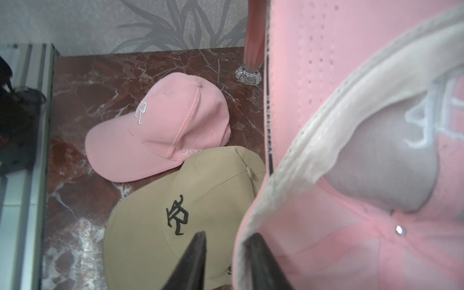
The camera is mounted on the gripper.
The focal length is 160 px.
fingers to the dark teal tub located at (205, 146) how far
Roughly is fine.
I can't spot any dark teal tub.
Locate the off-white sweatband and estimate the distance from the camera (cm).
(313, 150), 7 cm
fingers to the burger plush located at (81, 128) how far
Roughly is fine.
I don't see the burger plush anywhere in the frame.
